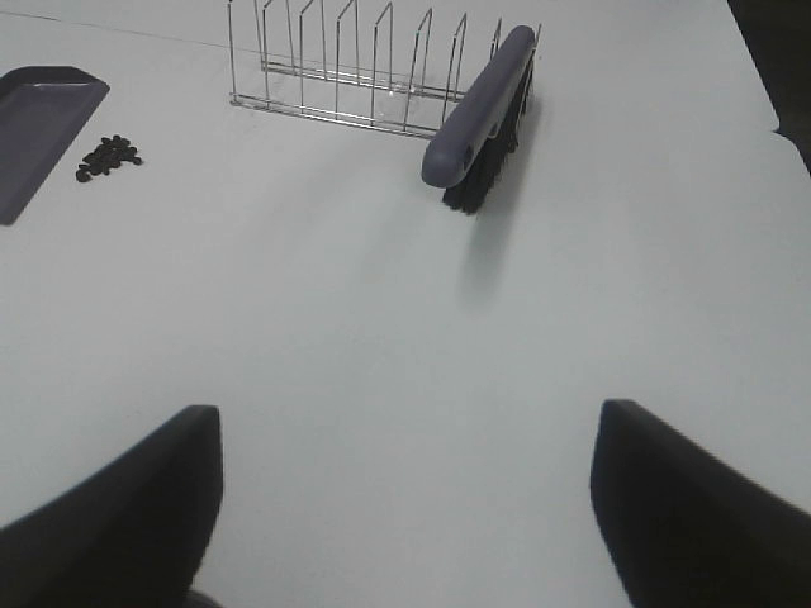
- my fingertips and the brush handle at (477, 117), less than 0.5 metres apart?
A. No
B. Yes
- B
